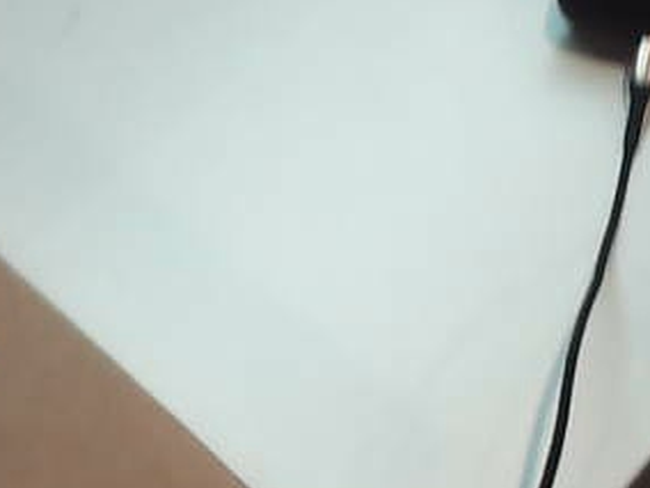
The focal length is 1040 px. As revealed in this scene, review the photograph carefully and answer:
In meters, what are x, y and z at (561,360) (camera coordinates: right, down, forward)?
(0.081, 0.040, 0.350)

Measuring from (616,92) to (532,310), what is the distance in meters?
0.106

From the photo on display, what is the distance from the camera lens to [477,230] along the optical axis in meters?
0.382

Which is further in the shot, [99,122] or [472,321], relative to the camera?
[99,122]

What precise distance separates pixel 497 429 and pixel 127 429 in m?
0.125

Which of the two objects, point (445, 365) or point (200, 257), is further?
point (200, 257)

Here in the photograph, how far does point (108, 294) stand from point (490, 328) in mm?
138

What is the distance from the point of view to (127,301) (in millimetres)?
381

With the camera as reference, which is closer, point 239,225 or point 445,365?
point 445,365

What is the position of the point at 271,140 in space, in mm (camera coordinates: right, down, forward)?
(-21, -40, 413)

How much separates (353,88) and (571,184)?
0.097 meters

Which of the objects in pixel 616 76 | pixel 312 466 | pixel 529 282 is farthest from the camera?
pixel 616 76

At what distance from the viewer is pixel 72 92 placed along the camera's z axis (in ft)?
1.429

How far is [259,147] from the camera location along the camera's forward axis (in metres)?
0.411

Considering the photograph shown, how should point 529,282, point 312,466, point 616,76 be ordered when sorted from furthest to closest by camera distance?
point 616,76 > point 529,282 > point 312,466

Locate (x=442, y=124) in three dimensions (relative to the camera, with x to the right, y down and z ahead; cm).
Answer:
(4.6, -4.7, 40.9)

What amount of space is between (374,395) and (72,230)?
0.436ft

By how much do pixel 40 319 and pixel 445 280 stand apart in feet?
0.466

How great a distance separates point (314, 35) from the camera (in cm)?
43.9

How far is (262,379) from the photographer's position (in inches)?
14.12

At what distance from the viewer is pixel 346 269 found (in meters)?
0.378

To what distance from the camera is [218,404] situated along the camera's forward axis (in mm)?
355

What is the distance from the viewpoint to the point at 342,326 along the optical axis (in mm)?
366
